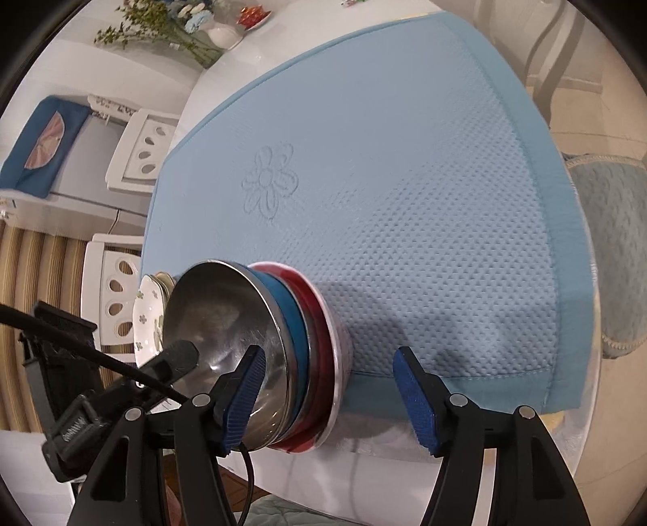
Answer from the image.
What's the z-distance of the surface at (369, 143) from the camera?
About 0.198 m.

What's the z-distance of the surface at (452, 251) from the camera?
About 0.156 m.

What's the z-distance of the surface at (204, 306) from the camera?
About 0.156 m.

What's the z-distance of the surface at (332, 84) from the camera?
About 0.231 m.

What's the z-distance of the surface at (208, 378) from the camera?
About 0.164 m.

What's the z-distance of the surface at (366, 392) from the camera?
About 0.180 m.

